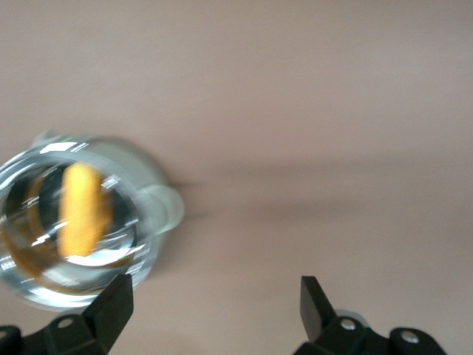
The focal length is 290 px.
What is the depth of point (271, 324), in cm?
60.5
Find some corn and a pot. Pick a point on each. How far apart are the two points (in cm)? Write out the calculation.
Corn: pixel (85, 211), depth ≈ 44.4 cm
Pot: pixel (144, 188), depth ≈ 42.8 cm
Difference across the image ≈ 10.4 cm
Depth difference = 44.4 − 42.8 = 1.6 cm
Total distance = √(difference across the image² + depth difference²) = √(10.4² + 1.6²) = 10.5 cm
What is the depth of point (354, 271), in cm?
58.9
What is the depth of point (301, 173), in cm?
53.0
